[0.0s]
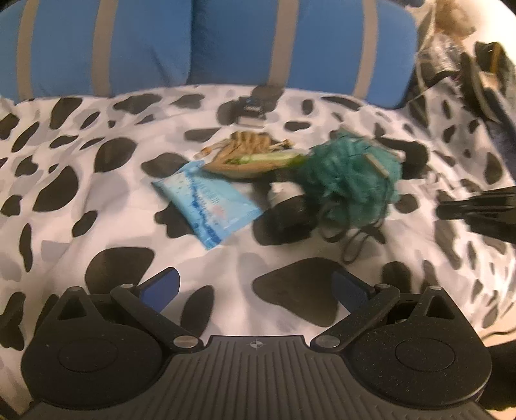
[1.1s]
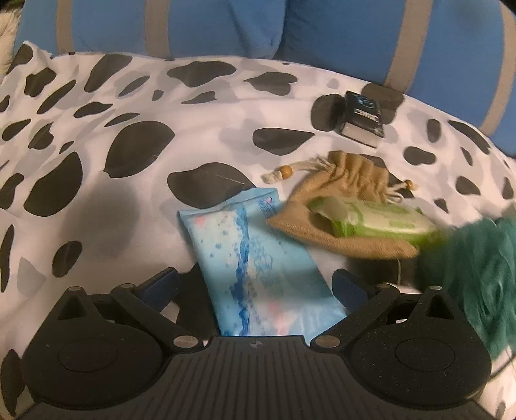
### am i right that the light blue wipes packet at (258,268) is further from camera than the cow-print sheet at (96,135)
No.

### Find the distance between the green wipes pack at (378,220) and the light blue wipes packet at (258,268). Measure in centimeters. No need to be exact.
8 centimeters.

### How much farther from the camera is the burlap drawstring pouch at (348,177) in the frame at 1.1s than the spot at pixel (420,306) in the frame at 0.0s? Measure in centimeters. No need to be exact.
13 centimeters.

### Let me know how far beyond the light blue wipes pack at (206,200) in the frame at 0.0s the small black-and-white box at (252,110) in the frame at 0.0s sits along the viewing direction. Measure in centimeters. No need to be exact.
13 centimeters.

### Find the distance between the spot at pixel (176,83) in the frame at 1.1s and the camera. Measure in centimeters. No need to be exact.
29 centimeters.

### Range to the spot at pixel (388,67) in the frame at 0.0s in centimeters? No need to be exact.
47 centimeters.

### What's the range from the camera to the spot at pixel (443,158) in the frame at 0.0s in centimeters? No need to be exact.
45 centimeters.

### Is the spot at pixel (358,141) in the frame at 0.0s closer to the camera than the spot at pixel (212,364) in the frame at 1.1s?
No.

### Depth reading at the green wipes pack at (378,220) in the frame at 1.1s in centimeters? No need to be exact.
14 centimeters.

